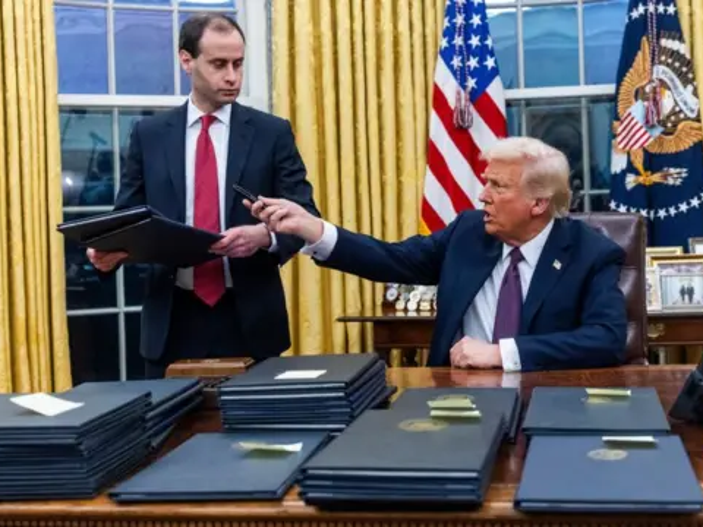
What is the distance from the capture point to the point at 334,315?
13.2 ft

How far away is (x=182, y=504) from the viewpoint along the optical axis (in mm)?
1144

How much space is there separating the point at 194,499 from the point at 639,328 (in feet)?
5.48

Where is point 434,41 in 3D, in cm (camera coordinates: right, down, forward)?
(34, -90, 405)

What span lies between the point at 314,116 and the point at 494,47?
89 centimetres

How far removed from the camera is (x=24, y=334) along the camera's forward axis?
3557 millimetres

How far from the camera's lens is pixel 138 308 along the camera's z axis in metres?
4.16

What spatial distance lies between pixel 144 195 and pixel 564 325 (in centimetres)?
113

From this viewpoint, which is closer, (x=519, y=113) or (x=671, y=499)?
(x=671, y=499)

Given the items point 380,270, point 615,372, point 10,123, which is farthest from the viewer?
point 10,123

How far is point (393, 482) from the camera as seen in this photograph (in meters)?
1.09

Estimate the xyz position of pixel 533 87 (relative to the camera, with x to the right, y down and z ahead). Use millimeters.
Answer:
(796, -771, 4331)

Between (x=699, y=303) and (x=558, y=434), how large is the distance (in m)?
2.40

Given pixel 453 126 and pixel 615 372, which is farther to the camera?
pixel 453 126

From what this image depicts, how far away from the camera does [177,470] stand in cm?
125

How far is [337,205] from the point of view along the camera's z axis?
4032 mm

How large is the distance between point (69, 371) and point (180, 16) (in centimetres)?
157

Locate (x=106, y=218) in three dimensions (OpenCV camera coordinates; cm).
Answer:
(-49, -9, 200)

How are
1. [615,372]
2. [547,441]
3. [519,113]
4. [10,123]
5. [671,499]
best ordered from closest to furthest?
[671,499] → [547,441] → [615,372] → [10,123] → [519,113]

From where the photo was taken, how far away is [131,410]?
1.36 metres

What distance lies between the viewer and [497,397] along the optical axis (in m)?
1.56

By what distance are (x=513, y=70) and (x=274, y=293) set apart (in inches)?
87.6

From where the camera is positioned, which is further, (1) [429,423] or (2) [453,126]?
(2) [453,126]
